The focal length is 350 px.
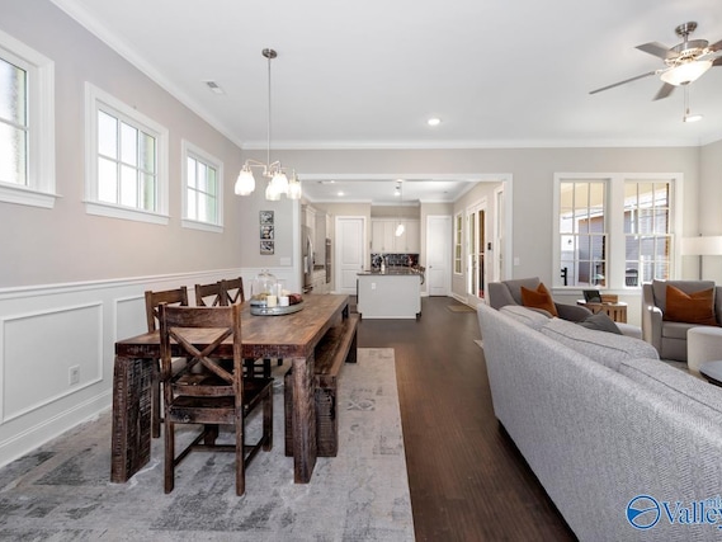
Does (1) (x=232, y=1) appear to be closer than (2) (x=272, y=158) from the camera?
Yes

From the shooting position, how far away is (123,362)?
1.71 meters

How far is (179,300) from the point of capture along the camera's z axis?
2.31m

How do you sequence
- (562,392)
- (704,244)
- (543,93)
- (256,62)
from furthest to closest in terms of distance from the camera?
(704,244) → (543,93) → (256,62) → (562,392)

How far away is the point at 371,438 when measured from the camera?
222cm

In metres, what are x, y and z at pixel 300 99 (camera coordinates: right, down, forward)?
(-0.65, -1.82, 3.75)

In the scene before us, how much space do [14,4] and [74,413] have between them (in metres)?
2.51

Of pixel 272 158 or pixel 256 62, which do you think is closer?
pixel 256 62

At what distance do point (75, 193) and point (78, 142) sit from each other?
0.35 metres

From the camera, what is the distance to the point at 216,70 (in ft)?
10.4

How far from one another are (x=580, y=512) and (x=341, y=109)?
13.0 feet

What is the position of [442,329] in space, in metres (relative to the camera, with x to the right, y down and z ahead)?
(1.26, 0.91, 5.56)

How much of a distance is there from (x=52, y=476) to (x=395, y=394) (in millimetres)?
2203

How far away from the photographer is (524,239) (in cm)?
513

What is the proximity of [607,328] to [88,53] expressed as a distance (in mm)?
4098

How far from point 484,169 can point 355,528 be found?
4.82m

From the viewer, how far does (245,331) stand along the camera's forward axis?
6.25 ft

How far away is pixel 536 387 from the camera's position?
1.61 meters

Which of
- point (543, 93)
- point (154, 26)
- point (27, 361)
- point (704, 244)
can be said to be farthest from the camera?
point (704, 244)

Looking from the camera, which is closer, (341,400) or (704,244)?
(341,400)

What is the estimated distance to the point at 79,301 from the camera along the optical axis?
2.38 m

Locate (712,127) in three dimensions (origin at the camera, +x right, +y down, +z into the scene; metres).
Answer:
(4.46, -1.82, 4.62)

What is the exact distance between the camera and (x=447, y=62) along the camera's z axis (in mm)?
3067
